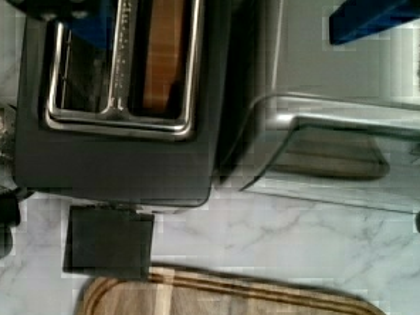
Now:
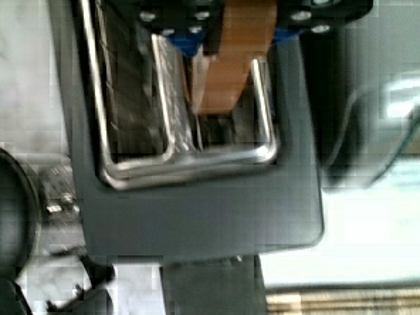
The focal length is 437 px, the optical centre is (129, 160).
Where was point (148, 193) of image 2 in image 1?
[78, 138]
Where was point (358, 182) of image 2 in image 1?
[242, 177]
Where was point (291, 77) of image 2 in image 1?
[214, 75]
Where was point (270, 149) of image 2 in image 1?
[184, 128]
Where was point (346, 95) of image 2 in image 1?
[251, 100]
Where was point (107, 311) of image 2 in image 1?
[4, 243]
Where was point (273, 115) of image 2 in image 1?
[193, 101]
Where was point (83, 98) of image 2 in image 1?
[42, 44]
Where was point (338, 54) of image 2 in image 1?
[252, 65]
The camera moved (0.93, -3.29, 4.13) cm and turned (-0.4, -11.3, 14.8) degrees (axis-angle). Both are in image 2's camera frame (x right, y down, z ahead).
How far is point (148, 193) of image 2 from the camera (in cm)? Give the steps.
Same point in image 1: (78, 138)
Lens distortion: small
Corrected for the turn = (78, 138) rotated by (0.4, 11.3, -14.8) degrees = (159, 138)
Disparity in y = 138 - 193 = -55 px
Pixels from centre = 138 - 160 = -22 px
Depth = (focal length × move down - pixels from centre × move ahead) / disparity = (437 × (-3.29) - (-22) × 4.13) / (-55) = (-1437.73 - (-90.86)) / (-55) = -1346.87 / (-55) = 24.5 cm
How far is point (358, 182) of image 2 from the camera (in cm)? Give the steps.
Same point in image 1: (242, 177)
Lens distortion: small
Corrected for the turn = (242, 177) rotated by (0.4, 11.3, -14.8) degrees = (340, 132)
Disparity in y = 132 - 182 = -50 px
Pixels from centre = 132 - 160 = -28 px
Depth = (focal length × move down - pixels from centre × move ahead) / disparity = (437 × (-3.29) - (-28) × 4.13) / (-50) = (-1437.73 - (-115.64)) / (-50) = -1322.09 / (-50) = 26.4 cm
